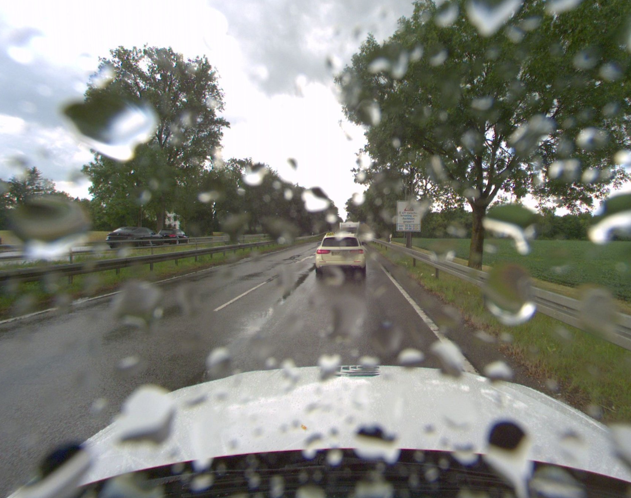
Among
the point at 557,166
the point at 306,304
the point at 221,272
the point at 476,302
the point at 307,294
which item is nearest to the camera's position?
the point at 476,302

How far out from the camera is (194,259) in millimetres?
20064

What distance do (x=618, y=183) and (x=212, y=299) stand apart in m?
14.3

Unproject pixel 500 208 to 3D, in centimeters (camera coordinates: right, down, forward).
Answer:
(1089, -236, 2032)

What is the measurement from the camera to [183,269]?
15.3m

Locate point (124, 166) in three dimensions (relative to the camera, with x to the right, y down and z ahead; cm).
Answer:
(-1997, -872, 3946)

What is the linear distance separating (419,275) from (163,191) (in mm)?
39329

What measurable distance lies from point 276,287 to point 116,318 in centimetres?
410

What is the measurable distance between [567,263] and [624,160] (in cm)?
1980

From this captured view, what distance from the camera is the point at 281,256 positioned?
22652 mm

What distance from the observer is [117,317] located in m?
6.96

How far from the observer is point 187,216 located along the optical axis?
56580 millimetres

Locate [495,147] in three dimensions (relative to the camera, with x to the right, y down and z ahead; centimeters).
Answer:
(888, -495, 1682)

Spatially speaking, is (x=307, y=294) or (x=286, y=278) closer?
(x=307, y=294)

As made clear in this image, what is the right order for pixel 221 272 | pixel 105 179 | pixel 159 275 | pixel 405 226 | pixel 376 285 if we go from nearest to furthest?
pixel 376 285, pixel 159 275, pixel 221 272, pixel 405 226, pixel 105 179

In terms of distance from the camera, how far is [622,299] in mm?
13673

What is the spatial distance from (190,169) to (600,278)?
42602 millimetres

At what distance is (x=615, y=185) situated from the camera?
12177 mm

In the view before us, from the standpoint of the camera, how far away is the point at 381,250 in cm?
2555

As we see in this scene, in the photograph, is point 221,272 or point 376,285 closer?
point 376,285

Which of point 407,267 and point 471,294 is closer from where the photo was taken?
point 471,294

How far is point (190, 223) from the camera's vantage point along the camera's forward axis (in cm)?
6200

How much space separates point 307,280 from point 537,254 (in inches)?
1563
